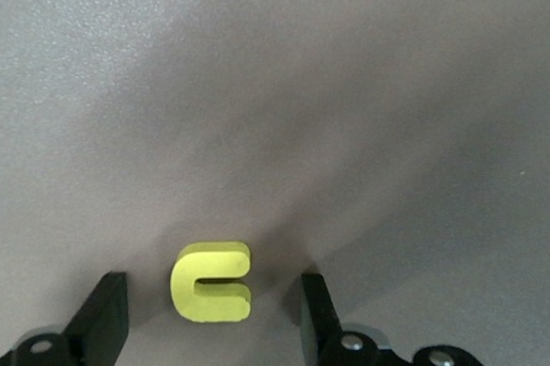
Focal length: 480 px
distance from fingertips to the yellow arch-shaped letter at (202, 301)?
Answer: 0.021 m
